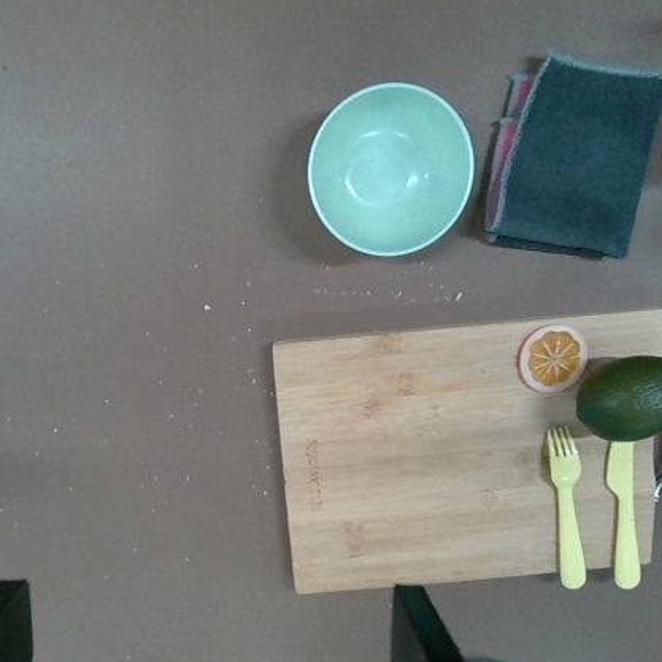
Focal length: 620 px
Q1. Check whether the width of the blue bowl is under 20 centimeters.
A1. Yes

